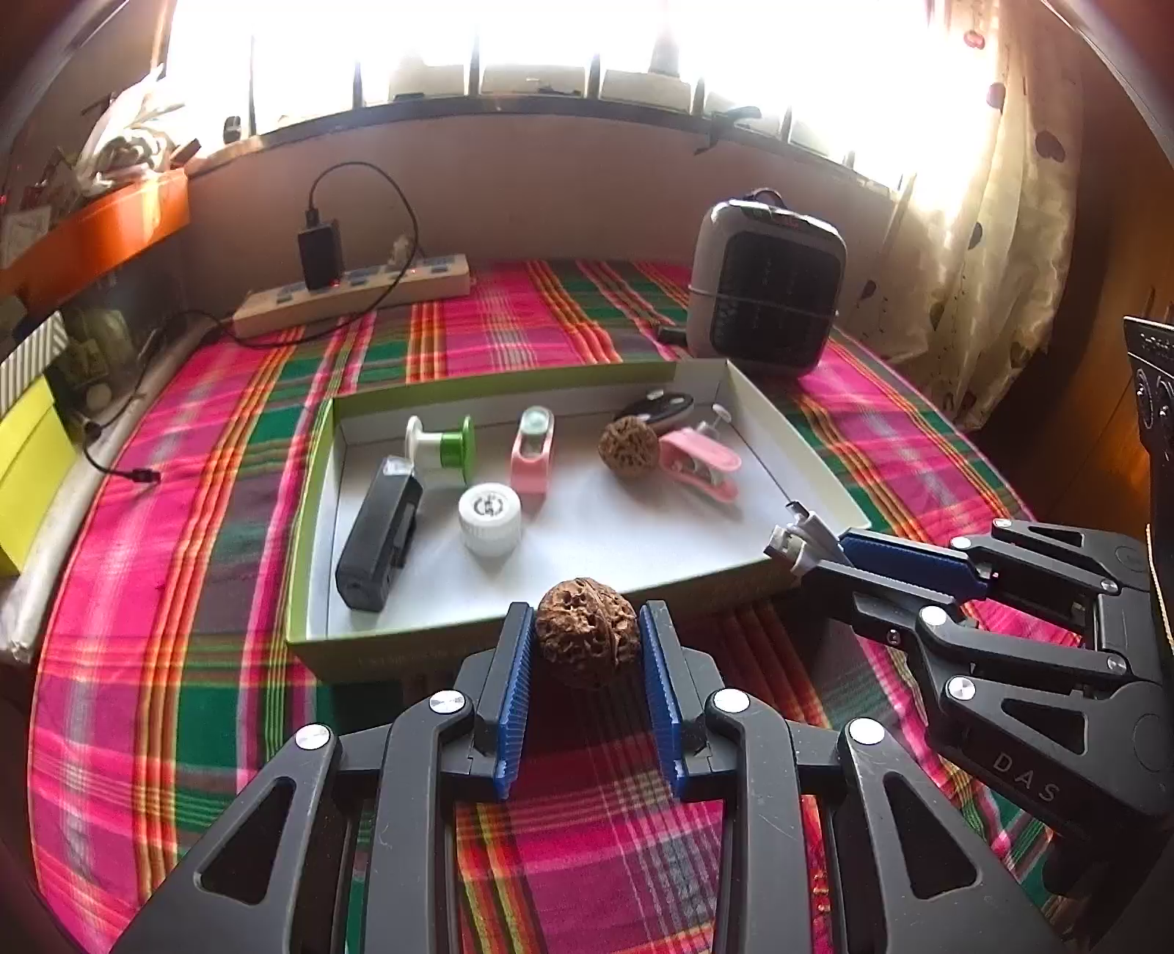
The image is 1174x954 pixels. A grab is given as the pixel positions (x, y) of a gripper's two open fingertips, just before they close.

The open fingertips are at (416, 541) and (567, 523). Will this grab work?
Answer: No

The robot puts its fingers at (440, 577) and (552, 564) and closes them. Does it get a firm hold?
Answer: No

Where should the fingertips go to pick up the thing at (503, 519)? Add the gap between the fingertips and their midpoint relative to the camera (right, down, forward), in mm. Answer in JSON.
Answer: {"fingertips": [[439, 536], [544, 525]], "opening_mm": 48, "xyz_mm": [-42, 14, 199]}

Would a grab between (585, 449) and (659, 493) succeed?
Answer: Yes

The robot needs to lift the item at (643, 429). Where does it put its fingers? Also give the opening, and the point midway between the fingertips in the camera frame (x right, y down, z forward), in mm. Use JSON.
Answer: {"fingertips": [[592, 442], [666, 489]], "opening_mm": 50, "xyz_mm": [22, -18, 234]}

